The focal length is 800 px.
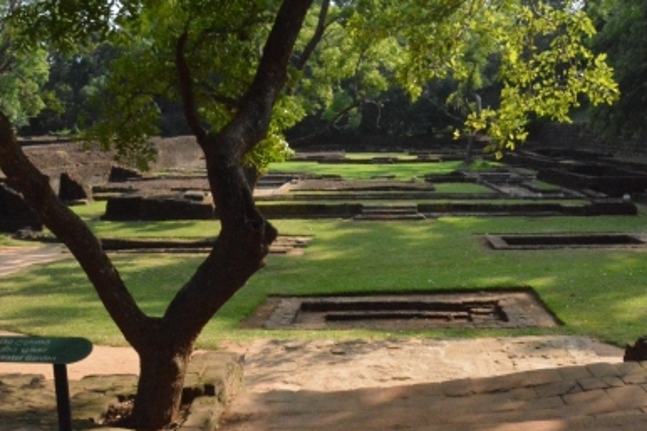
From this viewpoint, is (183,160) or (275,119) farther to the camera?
(183,160)

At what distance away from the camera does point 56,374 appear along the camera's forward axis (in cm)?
290

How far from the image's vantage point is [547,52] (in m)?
10.9

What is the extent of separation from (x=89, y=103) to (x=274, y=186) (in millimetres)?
16963

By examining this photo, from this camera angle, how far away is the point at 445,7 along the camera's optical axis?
805 cm

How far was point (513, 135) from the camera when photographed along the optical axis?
11028 millimetres

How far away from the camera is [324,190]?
20.9m

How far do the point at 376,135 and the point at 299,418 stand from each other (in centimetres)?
4101

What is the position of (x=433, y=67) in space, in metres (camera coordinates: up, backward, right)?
(1.65, -9.10, 1.24)

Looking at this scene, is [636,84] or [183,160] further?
[183,160]

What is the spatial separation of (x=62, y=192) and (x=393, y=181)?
8764 millimetres

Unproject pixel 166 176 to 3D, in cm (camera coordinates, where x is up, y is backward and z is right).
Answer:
(122, -2650, -504)

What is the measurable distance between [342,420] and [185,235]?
10.2m

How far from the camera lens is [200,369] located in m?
5.04

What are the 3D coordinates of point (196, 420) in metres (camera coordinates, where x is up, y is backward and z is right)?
(-1.06, -4.17, -0.66)

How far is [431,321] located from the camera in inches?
333

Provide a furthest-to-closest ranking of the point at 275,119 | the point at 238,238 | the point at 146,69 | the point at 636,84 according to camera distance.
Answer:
the point at 636,84 → the point at 275,119 → the point at 146,69 → the point at 238,238

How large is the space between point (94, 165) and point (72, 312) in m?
16.9

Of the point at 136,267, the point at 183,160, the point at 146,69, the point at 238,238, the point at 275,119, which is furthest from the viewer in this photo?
the point at 183,160

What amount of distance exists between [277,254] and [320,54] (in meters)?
7.38

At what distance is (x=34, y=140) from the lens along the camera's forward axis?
119ft

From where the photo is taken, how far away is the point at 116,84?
600cm

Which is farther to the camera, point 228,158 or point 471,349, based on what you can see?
point 471,349
